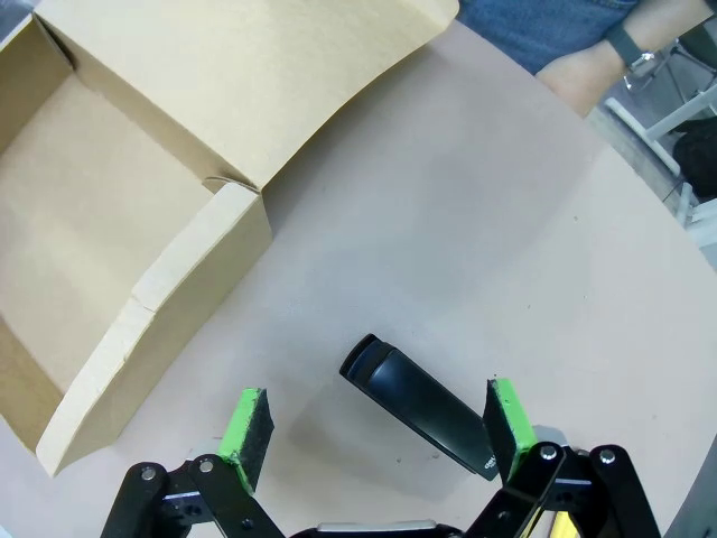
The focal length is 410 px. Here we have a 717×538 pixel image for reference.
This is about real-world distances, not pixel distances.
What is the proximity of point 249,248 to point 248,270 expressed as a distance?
3.8cm

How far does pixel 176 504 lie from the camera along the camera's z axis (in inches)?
3.19

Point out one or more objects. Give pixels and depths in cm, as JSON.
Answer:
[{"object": "wristwatch", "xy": [622, 50], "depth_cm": 34.3}]

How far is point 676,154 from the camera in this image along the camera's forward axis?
1.290 m

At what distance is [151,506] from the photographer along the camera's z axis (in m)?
0.074

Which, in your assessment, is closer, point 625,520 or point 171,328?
point 625,520

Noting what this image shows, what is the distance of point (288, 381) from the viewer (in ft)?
0.813

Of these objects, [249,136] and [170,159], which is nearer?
[249,136]

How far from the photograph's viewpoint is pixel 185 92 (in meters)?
0.183

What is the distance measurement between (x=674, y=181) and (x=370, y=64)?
170.9cm

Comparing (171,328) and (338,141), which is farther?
(338,141)

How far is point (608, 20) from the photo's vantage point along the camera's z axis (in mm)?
322

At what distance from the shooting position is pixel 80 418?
0.150 metres

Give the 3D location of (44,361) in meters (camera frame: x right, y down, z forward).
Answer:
(-0.227, 0.061, 0.227)

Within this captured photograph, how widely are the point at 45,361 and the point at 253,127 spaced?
0.737ft

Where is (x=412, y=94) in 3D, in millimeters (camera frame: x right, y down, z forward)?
(42, -141, 291)

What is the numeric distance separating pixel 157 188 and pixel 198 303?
0.103 metres

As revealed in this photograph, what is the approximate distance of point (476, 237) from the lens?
0.914 ft
